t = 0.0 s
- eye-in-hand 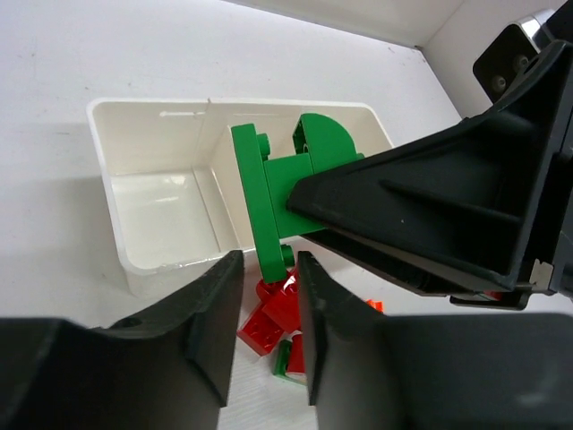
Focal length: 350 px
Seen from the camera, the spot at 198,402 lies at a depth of 7 centimeters.
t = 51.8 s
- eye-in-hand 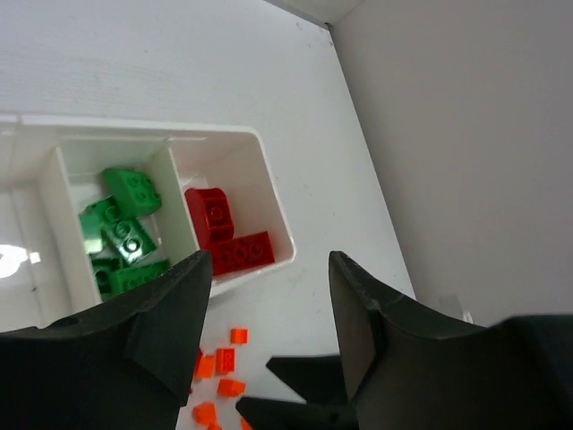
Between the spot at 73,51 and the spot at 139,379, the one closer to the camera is the spot at 139,379.
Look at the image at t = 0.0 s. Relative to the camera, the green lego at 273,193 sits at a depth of 14 centimeters.
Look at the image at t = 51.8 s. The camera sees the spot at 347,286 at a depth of 11 centimeters.
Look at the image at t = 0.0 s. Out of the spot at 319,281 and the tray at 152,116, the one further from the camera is the tray at 152,116.
